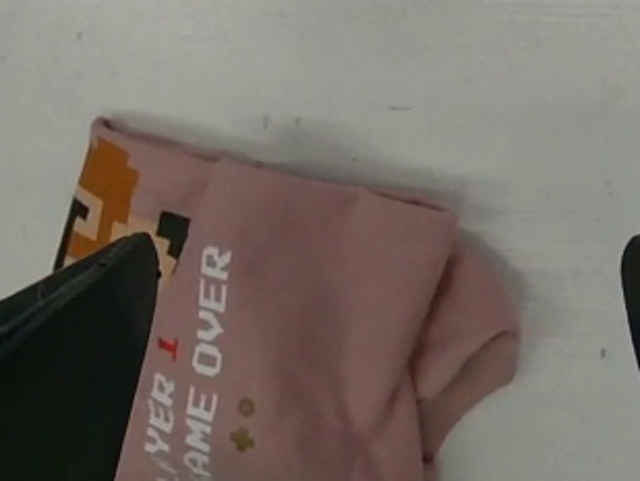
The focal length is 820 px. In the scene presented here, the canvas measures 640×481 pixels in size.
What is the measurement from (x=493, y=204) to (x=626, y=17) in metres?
0.099

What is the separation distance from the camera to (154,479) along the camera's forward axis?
0.392 metres

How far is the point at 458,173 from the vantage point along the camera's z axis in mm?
361

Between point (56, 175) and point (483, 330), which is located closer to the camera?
point (483, 330)

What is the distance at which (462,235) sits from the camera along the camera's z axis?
367 mm

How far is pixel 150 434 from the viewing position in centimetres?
38.3

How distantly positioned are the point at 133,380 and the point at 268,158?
250 millimetres

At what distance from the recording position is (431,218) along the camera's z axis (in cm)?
34.0

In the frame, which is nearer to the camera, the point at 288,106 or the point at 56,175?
the point at 288,106

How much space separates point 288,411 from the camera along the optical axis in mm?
360

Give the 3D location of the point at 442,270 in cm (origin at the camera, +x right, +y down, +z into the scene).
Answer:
(5.2, 1.2, 34.5)

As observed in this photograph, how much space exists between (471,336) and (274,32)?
0.162m

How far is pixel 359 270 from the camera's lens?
346 millimetres

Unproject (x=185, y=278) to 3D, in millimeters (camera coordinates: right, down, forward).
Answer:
(-57, 16, 359)

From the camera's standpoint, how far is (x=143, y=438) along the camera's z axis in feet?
1.265

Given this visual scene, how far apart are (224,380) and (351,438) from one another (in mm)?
61

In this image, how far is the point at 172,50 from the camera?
38.4 centimetres

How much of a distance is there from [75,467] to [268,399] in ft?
0.800

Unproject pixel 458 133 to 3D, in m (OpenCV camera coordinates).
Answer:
(0.062, -0.047, 0.356)

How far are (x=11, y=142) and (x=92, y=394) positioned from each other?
12.96 inches
